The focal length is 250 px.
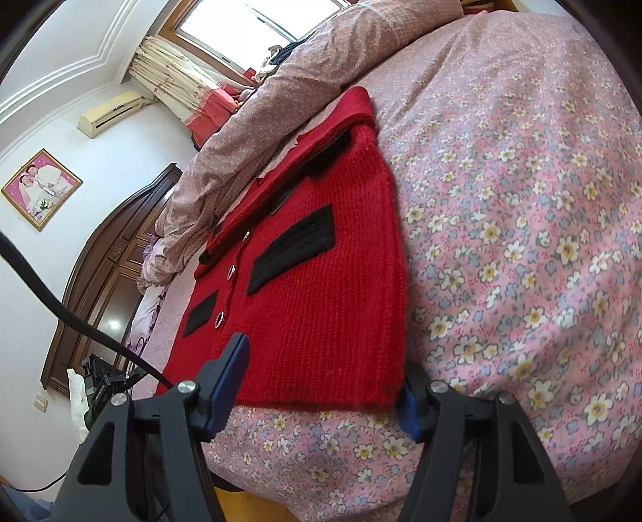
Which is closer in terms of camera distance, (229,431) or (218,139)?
(229,431)

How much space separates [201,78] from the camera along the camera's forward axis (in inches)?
68.66

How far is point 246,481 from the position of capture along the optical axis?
11.4cm

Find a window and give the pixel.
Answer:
(257, 20)

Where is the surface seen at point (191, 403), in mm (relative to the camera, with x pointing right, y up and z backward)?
(-40, -43, -67)

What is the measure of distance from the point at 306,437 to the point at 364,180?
173mm

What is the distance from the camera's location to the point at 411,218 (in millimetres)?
128

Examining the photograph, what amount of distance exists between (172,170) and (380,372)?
8.263 feet

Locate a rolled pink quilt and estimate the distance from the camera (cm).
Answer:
[261,120], 51.1 cm

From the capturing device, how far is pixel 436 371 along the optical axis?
0.08 m

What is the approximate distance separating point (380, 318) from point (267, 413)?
4.03 inches

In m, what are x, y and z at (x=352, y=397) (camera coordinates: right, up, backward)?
(0.019, -0.053, -0.096)

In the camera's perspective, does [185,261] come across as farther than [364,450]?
Yes

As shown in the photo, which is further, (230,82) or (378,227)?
(230,82)

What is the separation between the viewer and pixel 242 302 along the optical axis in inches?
9.63

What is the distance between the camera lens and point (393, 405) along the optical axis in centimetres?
7.8

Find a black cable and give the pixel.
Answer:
(60, 309)

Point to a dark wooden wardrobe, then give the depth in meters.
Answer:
(100, 289), 1.164 meters

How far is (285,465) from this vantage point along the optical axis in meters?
0.10

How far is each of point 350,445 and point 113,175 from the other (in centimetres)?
237.8

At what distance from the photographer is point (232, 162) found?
0.58 metres
